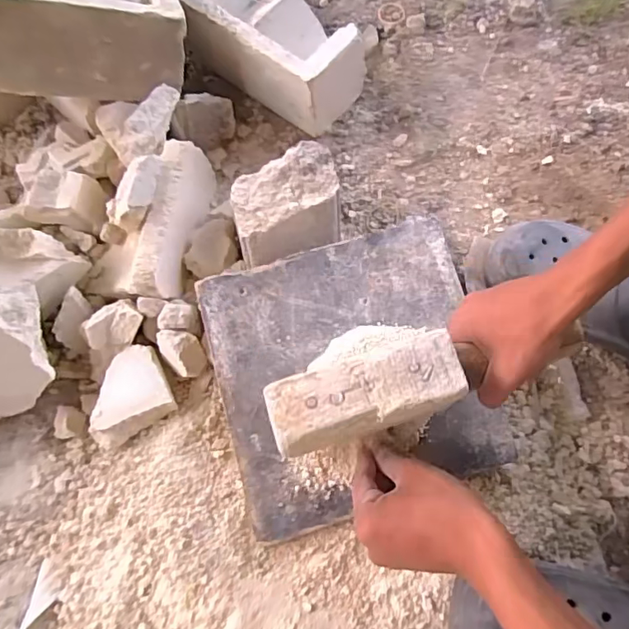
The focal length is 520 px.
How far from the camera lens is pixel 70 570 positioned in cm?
49.7

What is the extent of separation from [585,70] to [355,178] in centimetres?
33.8

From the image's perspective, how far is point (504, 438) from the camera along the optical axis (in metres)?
0.449

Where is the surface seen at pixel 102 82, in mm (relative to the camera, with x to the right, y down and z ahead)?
(-215, -243, 580)

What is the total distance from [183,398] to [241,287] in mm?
129

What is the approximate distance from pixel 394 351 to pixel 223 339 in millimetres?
192

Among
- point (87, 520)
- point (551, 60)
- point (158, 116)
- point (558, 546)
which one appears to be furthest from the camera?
point (551, 60)

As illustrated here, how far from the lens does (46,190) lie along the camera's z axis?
0.578 m

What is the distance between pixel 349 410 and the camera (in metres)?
0.350

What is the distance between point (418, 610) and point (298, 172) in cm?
41.7

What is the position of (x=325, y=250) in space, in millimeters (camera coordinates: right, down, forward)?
(14, -63, 505)

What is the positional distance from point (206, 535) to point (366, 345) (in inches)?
8.35

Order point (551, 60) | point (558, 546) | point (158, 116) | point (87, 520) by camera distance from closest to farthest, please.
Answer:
point (558, 546), point (87, 520), point (158, 116), point (551, 60)

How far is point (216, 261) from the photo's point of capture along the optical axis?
0.570m

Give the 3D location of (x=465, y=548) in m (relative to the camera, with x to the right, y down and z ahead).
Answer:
(0.098, 0.150, 0.323)

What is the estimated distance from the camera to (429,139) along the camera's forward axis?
63.3cm

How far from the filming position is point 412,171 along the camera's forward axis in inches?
24.62

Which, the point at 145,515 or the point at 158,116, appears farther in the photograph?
the point at 158,116

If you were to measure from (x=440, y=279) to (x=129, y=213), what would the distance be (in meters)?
0.306

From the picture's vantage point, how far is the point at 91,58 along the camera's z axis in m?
0.556

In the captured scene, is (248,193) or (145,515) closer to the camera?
(145,515)

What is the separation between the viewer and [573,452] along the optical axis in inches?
19.71

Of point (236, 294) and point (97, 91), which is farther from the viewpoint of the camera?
point (97, 91)
